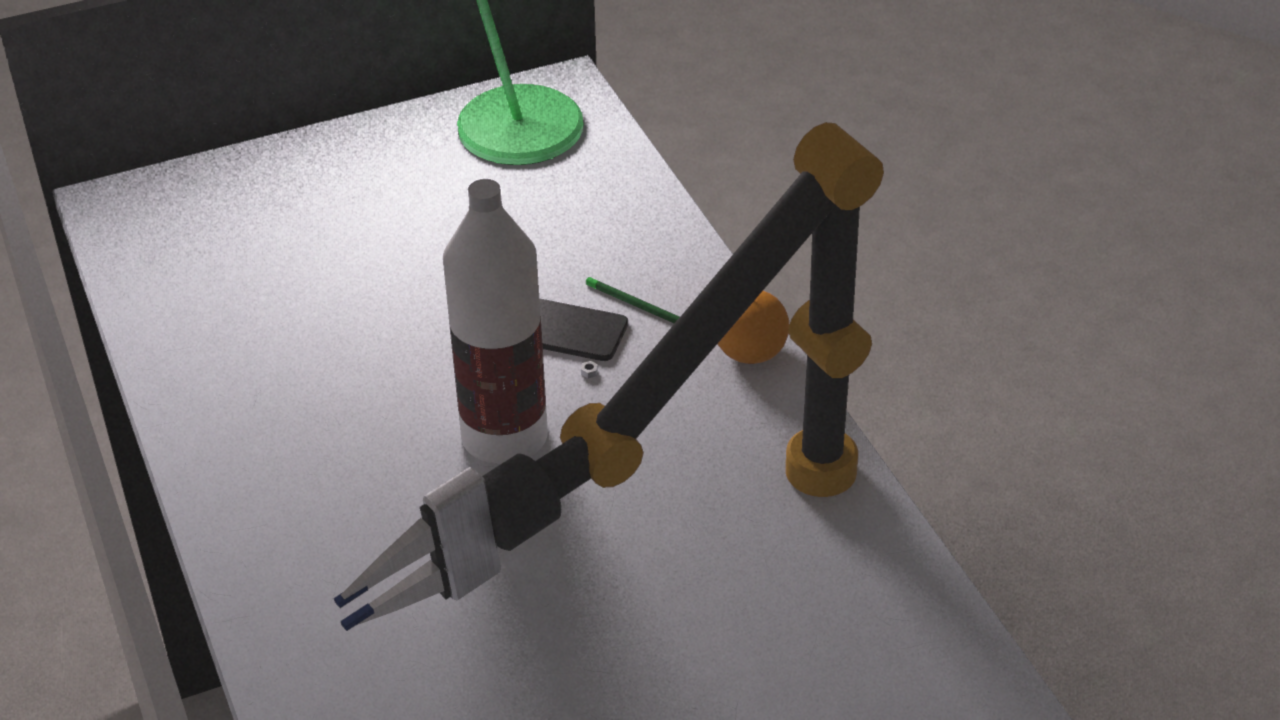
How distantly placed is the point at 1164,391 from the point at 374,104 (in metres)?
1.610

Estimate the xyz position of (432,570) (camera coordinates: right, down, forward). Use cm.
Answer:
(-18.1, 18.4, 176.2)

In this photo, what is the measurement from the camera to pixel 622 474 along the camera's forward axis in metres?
1.823

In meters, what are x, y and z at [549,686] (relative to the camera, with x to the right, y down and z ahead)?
(-0.081, 0.292, 1.804)

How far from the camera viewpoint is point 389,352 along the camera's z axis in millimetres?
2134

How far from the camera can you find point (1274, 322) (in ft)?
11.716

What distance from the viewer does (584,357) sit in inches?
83.53

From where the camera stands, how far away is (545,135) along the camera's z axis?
2385 millimetres

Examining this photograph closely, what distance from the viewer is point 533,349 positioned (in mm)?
1934

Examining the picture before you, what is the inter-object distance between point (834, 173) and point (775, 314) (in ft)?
1.269

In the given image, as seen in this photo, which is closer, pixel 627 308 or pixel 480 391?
pixel 480 391

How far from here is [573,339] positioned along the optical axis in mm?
2133

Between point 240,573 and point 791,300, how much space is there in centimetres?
186.9

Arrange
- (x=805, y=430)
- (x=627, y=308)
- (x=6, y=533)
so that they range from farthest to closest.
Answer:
(x=6, y=533) > (x=627, y=308) > (x=805, y=430)

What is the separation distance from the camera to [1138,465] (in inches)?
130.55

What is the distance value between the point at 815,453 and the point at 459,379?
1.154 ft

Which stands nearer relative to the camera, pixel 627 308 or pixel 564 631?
pixel 564 631
